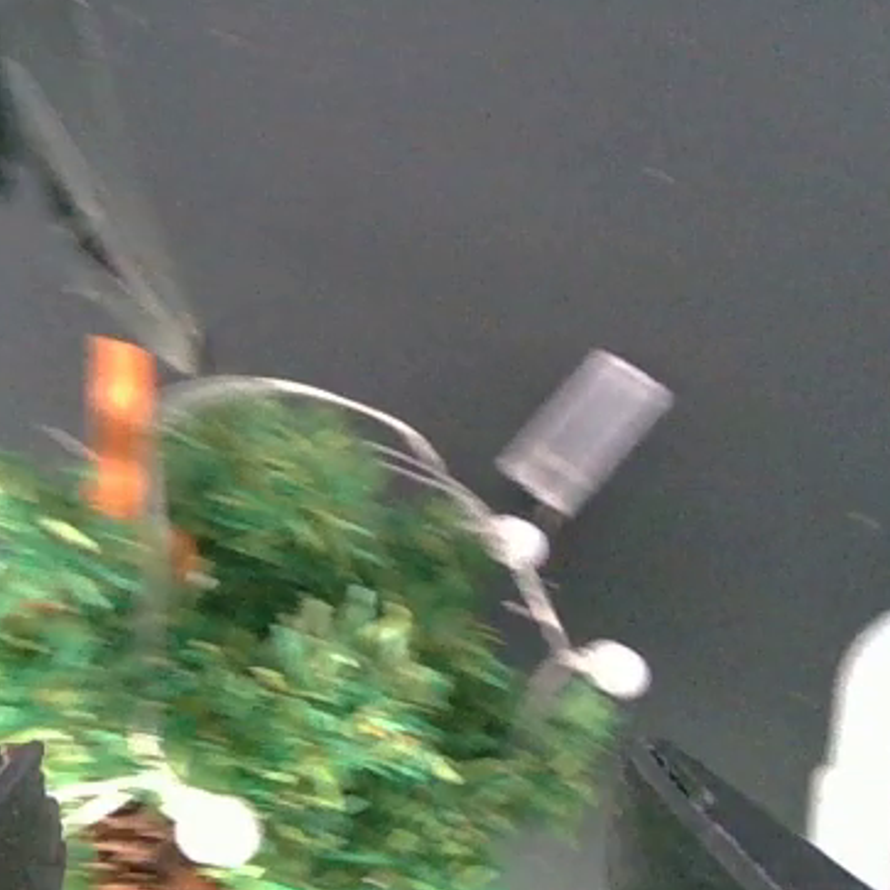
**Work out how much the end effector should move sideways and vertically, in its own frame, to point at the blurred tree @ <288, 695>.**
left 0.8cm, down 7.0cm

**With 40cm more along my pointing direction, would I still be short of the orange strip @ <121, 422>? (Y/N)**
N

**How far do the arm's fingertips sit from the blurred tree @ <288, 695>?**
around 12.0cm

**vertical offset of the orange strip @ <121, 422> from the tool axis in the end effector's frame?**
down 2.7cm

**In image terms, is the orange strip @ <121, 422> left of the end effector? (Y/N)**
Y

